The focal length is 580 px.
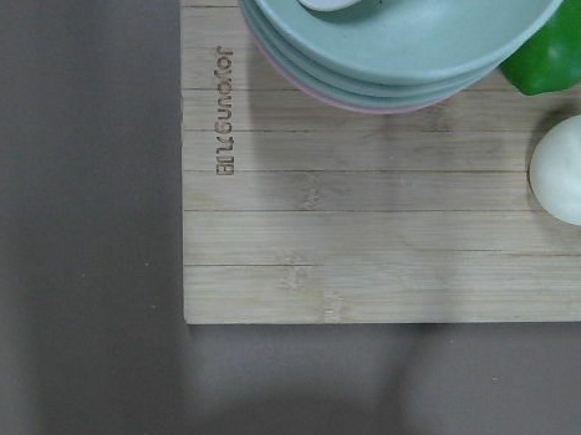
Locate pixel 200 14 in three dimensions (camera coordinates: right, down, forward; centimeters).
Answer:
(-4.9, -11.1, 31.5)

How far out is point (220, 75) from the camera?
31.6 centimetres

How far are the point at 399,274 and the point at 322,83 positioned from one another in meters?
0.132

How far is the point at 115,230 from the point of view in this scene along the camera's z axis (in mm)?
334

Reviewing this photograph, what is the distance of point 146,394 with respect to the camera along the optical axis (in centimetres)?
33.9

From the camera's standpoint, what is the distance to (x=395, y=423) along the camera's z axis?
0.344 m

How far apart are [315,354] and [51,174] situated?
0.612 feet

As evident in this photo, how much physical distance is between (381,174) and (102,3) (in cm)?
18.6

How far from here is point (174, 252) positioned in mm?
336

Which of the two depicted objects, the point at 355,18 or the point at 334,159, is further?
the point at 334,159

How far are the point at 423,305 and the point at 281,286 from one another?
0.266 feet

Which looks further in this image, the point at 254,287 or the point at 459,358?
the point at 459,358

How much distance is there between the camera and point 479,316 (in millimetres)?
327

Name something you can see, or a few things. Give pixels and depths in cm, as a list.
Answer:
- wooden board (383, 240): 32.3 cm

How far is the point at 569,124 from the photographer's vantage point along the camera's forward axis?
30.2cm

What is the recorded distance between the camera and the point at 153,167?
0.334 meters

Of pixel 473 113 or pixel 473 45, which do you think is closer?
pixel 473 45

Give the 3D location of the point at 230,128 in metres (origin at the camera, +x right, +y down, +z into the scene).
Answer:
(-0.033, -0.049, 0.318)
